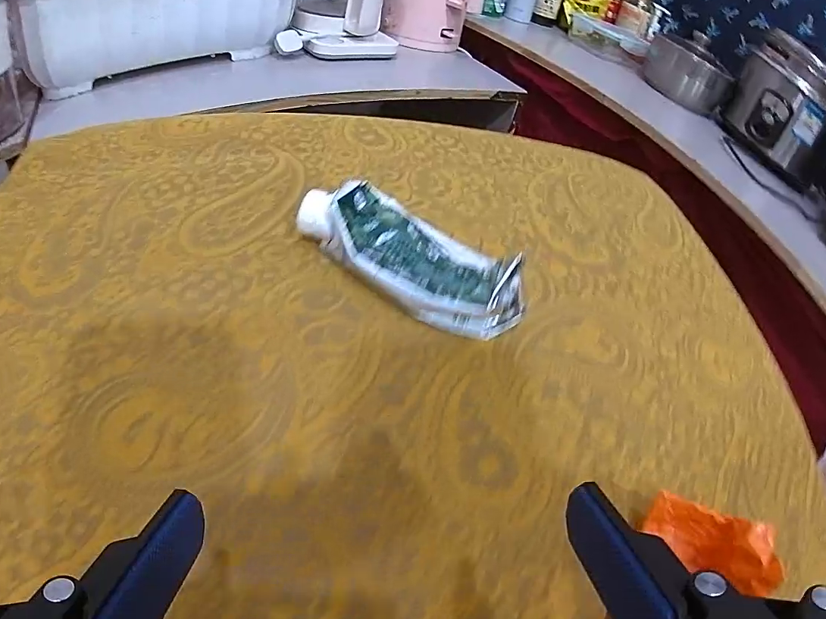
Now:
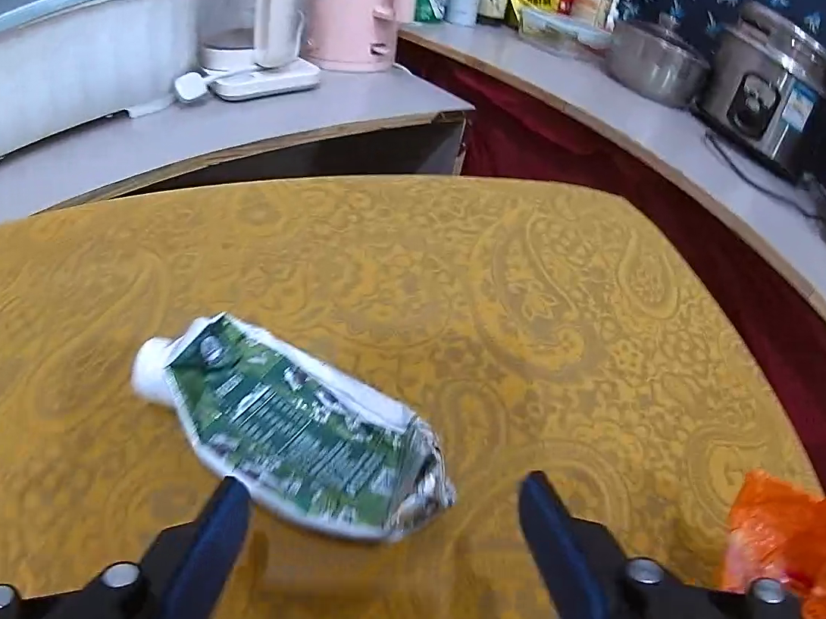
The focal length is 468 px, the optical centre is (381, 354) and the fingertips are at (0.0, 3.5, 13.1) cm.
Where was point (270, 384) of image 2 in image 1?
[398, 230]
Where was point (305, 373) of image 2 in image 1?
[420, 229]
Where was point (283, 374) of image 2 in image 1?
[406, 227]
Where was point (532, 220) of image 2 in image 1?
[573, 173]
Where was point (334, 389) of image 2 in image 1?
[440, 243]
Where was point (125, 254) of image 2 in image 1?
[260, 150]
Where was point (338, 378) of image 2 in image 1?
[442, 237]
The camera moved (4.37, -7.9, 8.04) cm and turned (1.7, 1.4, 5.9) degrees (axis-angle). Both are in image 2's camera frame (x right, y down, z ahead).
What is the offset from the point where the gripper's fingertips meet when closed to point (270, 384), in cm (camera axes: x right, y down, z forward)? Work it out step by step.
Same point in image 1: (398, 230)
Lens distortion: small
With the camera's turn undone = (398, 230) rotated by (-1.7, -1.4, -5.9) degrees = (374, 244)
Shift in y = 244 - 384 = -140 px
Pixels from centre = 244 - 354 = -110 px
Depth = (focal length × move down - pixels from centre × move ahead) / shift = (468 × (-7.9) - (-110) × 8.04) / (-140) = (-3697.2 - (-884.4)) / (-140) = -2812.8 / (-140) = 20.1 cm
Right of the camera = (x - centre x) × depth / focal length = (270 - 381) × 20.1 / 468 = -4.8 cm
Down from the camera = (y - centre y) × depth / focal length = (384 - 354) × 20.1 / 468 = 1.3 cm
Offset = (right, down, depth) - fingertips = (-4.8, 1.3, 20.1) - (0.0, 3.5, 13.1) = (-4.8, -2.2, 7.0) cm
Between the fingers? no
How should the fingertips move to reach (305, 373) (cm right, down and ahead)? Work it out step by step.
Same point in image 1: (420, 229)
Lens distortion: small
With the camera's turn undone = (420, 229) rotated by (-1.7, -1.4, -5.9) degrees = (396, 241)
Shift in y = 241 - 373 = -132 px
Pixels from centre = 241 - 354 = -113 px
Depth = (focal length × move down - pixels from centre × move ahead) / shift = (468 × (-7.9) - (-113) × 8.04) / (-132) = (-3697.2 - (-908.52)) / (-132) = -2788.68 / (-132) = 21.1 cm
Right of the camera = (x - centre x) × depth / focal length = (305 - 381) × 21.1 / 468 = -3.4 cm
Down from the camera = (y - centre y) × depth / focal length = (373 - 354) × 21.1 / 468 = 0.9 cm
Offset = (right, down, depth) - fingertips = (-3.4, 0.9, 21.1) - (0.0, 3.5, 13.1) = (-3.4, -2.6, 8.0) cm
Between the fingers? no
